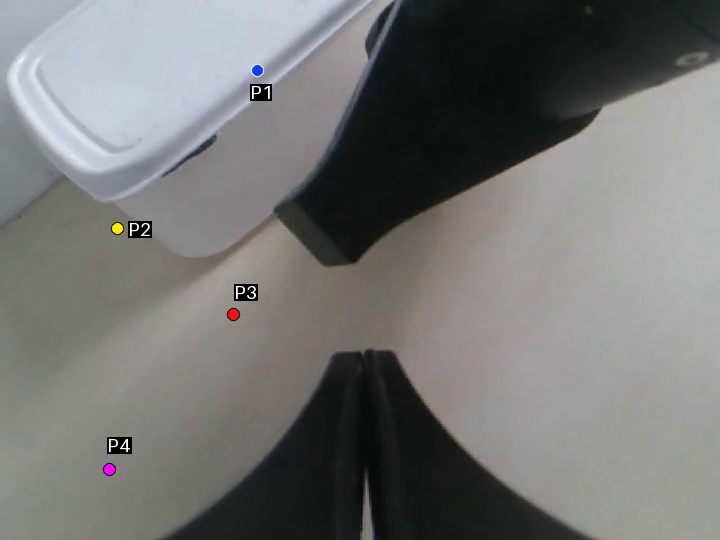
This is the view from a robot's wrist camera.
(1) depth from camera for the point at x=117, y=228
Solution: Estimated at 26.0 centimetres.
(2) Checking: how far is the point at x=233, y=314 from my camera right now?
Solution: Roughly 21.3 centimetres.
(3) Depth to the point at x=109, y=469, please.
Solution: About 19.2 centimetres from the camera.
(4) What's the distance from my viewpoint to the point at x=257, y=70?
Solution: Roughly 18.9 centimetres from the viewpoint.
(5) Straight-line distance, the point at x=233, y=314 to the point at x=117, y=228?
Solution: Around 8.6 centimetres.
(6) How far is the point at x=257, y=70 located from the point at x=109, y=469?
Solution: Close to 14.5 centimetres.
